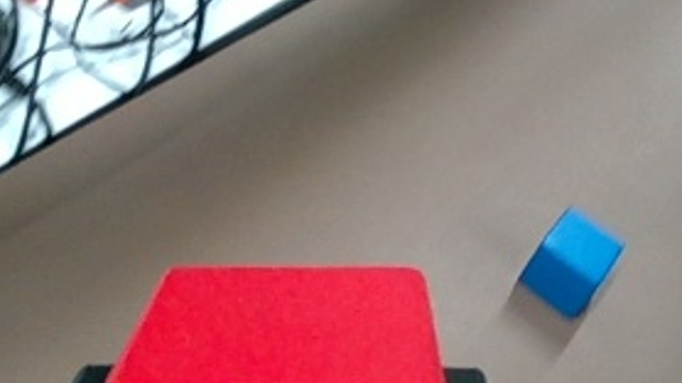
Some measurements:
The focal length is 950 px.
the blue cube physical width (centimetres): 5
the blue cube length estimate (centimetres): 7
